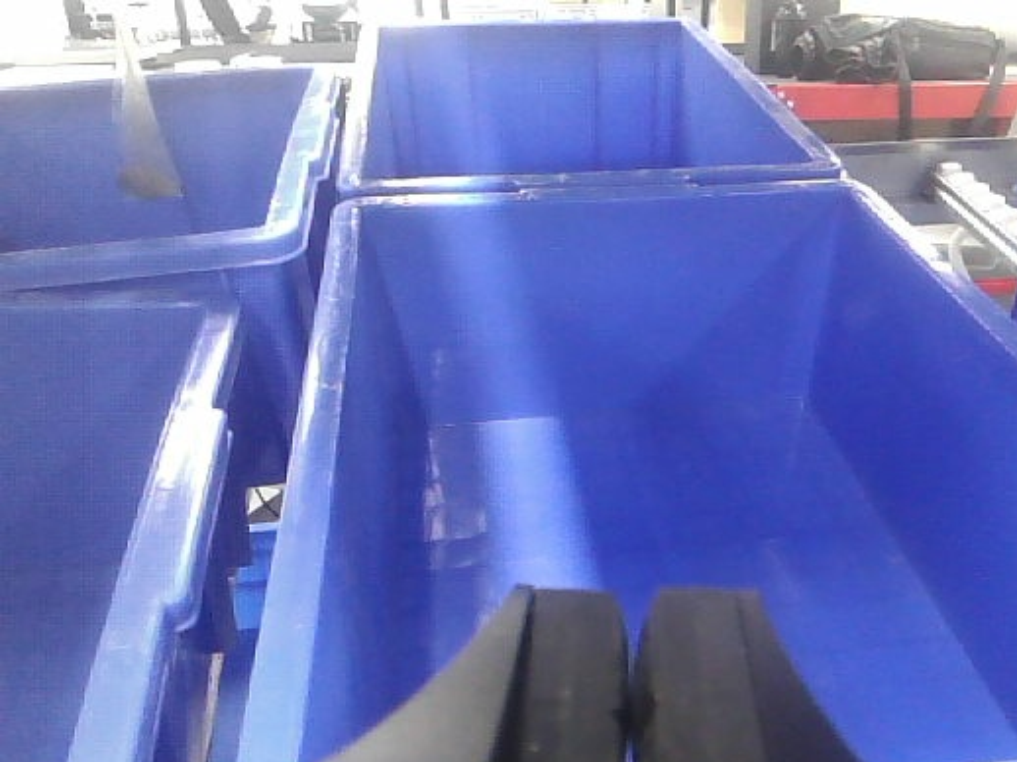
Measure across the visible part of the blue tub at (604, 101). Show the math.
Real size ≈ 35.1 cm
Endpoints: (349, 112), (771, 95)
Size in the image = √((771 - 349)² + (112 - 95)²) = 422 px
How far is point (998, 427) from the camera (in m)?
0.492
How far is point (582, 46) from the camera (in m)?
1.062
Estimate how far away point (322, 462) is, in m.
0.388
